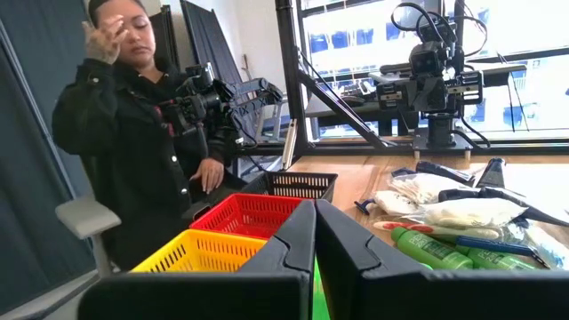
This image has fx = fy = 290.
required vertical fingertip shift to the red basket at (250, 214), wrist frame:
199 millimeters down
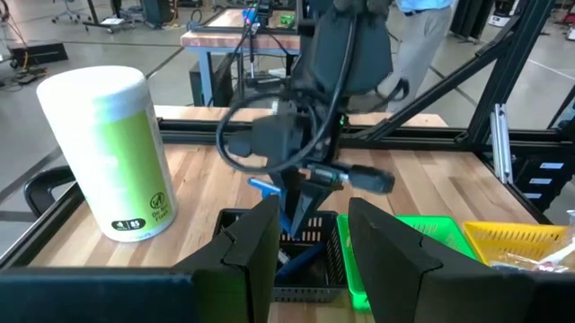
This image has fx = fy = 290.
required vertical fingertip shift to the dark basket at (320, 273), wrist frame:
204 millimeters down
